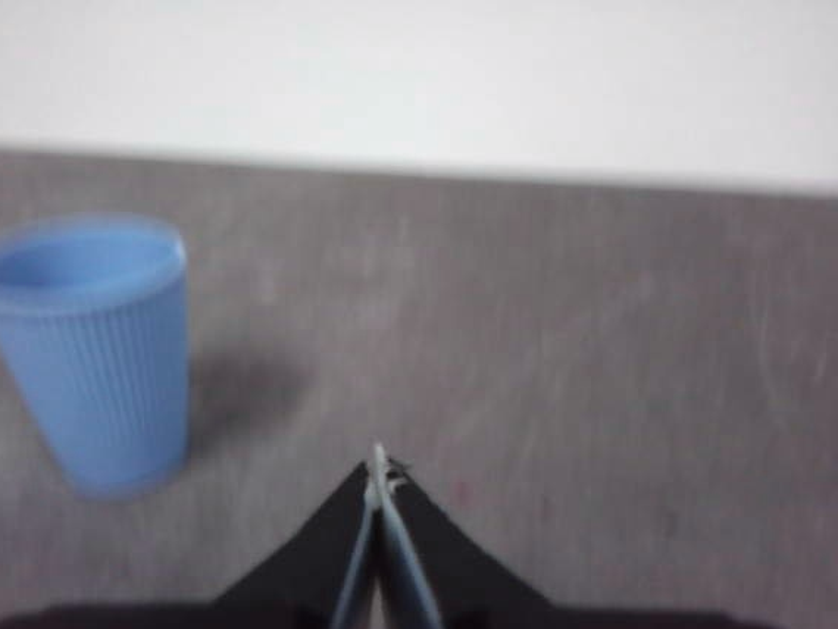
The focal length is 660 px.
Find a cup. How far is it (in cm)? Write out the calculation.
Position in the image: (121, 400)
Opposite edges: (20, 389), (186, 306)
Size in pixels = √((186 - 20)² + (389 - 306)²) = 186 px
True size ≈ 7.4 cm
Depth = focal length · true size / size in pixels = 660 · 7.4 / 186 = 26.3 cm
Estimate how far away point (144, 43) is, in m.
0.703
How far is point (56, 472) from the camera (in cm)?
31.4
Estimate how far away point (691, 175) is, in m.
0.686
